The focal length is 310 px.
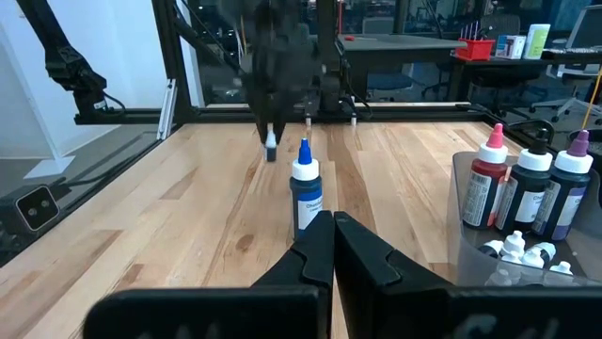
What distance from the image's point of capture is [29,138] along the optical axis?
101.98 inches

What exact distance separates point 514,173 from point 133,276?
1.341ft

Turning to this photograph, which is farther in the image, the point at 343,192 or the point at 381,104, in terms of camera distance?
the point at 381,104

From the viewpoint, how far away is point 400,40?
1.176 m

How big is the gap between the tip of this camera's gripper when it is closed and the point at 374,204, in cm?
31.9

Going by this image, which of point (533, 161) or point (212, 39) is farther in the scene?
point (212, 39)

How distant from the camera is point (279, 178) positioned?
0.489 metres

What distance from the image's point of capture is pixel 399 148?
1.935ft

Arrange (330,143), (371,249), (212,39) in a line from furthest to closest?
(212,39) > (330,143) > (371,249)

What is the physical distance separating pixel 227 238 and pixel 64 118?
3176mm

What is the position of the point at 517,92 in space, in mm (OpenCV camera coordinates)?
(2290, -836, 3257)

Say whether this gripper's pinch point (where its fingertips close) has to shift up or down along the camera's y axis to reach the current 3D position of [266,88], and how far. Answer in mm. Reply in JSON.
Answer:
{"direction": "up", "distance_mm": 119}

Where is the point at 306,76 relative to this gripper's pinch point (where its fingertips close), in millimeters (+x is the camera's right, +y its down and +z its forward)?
(-9, -129, 250)

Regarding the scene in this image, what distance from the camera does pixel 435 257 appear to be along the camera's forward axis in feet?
1.057

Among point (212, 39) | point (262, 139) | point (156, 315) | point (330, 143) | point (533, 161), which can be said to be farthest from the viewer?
point (212, 39)

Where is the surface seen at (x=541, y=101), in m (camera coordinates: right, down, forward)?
(2.598, -0.761, 3.325)

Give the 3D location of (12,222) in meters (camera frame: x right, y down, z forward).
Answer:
(-0.332, 0.059, 0.344)

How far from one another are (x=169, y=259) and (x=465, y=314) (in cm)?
34.4

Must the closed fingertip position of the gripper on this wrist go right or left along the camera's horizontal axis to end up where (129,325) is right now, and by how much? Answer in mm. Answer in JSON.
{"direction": "left", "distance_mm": 31}

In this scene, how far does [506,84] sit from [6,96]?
14.181ft

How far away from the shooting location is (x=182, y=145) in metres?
0.633

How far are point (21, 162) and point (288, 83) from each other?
11.041 ft

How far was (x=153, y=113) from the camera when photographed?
0.777 metres

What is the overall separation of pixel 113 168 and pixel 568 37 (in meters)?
3.767

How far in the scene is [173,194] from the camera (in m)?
0.450

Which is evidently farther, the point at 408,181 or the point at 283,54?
the point at 408,181

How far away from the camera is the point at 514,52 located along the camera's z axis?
2.125 m
